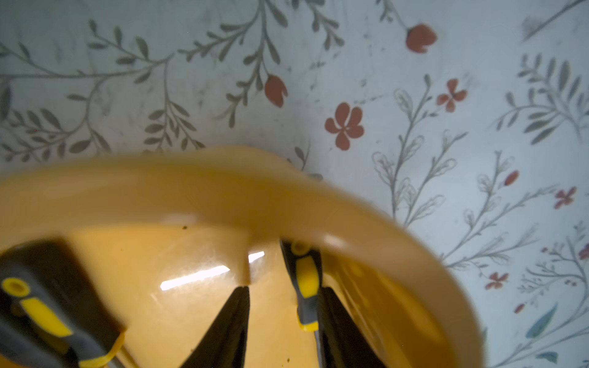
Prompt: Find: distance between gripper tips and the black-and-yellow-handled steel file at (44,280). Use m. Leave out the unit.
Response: 0.10

